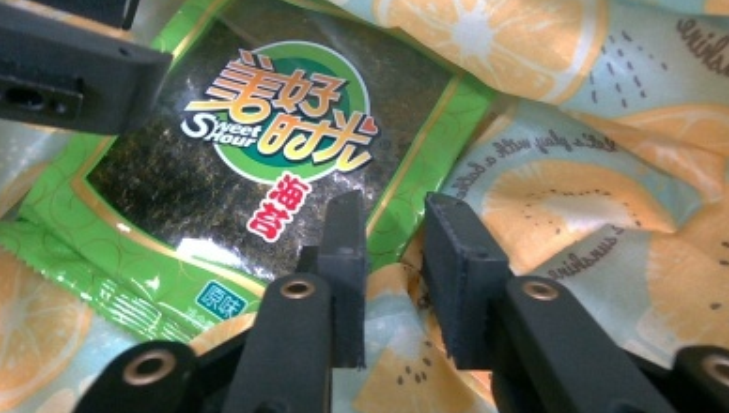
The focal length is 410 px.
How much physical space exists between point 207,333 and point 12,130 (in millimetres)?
88

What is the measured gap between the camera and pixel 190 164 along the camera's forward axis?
0.122 meters

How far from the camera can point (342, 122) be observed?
0.411ft

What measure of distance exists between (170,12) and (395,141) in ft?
0.304

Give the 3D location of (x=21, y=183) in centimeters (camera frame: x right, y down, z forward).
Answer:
(-10.5, -0.7, 12.3)

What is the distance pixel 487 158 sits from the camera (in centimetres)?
11.8

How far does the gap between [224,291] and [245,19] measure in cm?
9.2

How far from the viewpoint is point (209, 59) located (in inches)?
5.24

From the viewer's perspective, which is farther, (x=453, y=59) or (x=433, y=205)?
(x=453, y=59)

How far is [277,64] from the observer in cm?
13.3

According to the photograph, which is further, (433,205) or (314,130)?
(314,130)

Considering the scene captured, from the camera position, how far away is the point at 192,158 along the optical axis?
123 mm

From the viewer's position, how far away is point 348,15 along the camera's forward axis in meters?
0.138

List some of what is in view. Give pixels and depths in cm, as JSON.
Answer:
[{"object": "bag", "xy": [290, 132], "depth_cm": 12.5}]

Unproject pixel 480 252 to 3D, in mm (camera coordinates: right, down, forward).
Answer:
(20, 8, 73)

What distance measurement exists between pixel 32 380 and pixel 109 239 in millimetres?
45

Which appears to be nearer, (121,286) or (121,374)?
(121,374)

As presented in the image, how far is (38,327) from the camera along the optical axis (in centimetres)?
11.8
